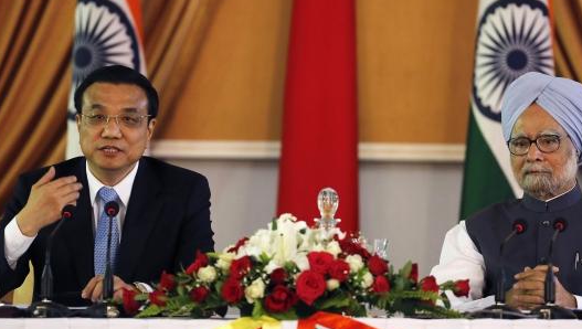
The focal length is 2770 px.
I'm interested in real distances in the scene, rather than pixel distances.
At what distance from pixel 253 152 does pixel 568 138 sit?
13.6 ft

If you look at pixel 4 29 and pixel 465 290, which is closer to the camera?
pixel 465 290

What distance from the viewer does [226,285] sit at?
6.08 m

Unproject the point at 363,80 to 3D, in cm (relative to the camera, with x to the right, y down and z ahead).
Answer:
(32, -37, 1212)

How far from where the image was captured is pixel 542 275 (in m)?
7.02

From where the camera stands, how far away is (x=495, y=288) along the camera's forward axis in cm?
790

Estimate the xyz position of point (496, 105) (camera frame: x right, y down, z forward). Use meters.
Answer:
(0.83, -0.24, 11.20)

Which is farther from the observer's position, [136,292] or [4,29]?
[4,29]

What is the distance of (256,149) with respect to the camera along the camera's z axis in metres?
12.1

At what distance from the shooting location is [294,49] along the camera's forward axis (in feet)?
38.7

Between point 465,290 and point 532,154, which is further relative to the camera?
point 532,154

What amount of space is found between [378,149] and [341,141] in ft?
1.28

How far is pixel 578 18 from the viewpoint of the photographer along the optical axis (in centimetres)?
1191

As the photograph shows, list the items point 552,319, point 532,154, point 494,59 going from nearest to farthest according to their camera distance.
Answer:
point 552,319, point 532,154, point 494,59

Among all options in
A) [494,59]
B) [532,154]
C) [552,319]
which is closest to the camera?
[552,319]

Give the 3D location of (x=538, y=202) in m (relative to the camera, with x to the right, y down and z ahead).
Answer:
(0.73, 0.11, 8.18)

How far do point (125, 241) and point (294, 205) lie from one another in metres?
3.48

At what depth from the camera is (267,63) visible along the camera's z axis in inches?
478

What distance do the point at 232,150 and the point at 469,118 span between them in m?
1.19

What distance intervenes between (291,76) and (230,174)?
2.17 feet

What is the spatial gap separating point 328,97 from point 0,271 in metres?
4.03

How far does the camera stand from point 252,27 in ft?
39.8

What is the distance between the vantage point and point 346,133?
11.7 m
